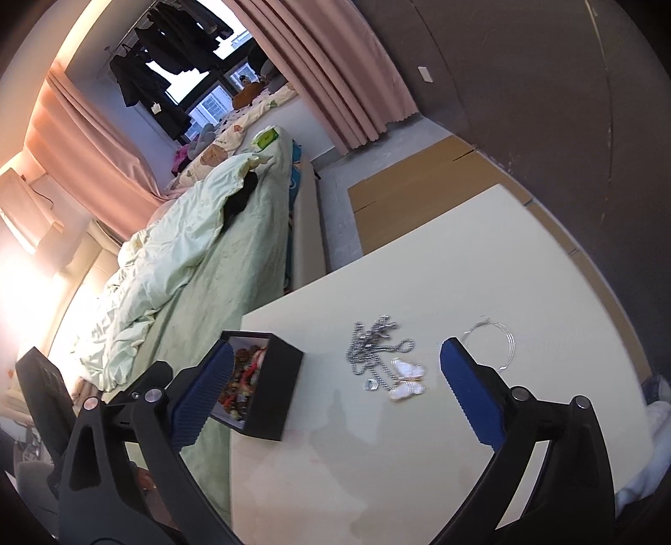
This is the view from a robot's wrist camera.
The range from the camera to the surface at (x=177, y=113) is 5.3 feet.
For the surface at (x=271, y=117) versus the surface at (x=153, y=133), the deeper object is the surface at (x=153, y=133).
Weighing the surface at (x=342, y=171) against the surface at (x=389, y=200) for camera distance, the nearer is the surface at (x=389, y=200).
Behind the surface at (x=235, y=312), at a greater camera distance, sits the surface at (x=508, y=175), by 1.2 feet.
